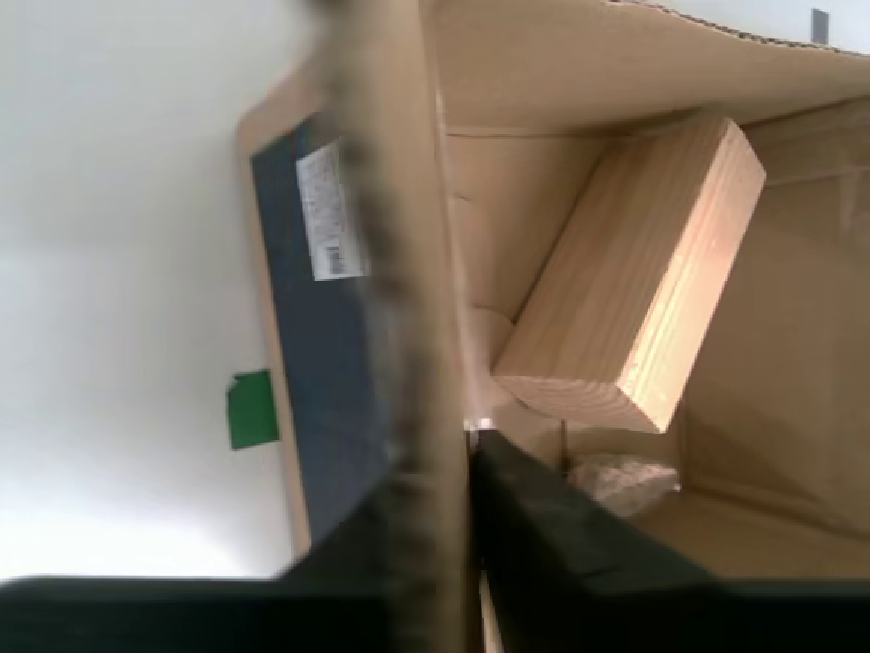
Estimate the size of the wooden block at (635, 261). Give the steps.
Real size ≈ 12.9 cm
Edge pixels: (573, 419), (691, 121)
Apparent size = √((691 - 573)² + (419 - 121)²) = 321 px
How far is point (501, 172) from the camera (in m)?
0.238
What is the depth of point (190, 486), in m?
0.190
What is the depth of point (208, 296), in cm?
18.8
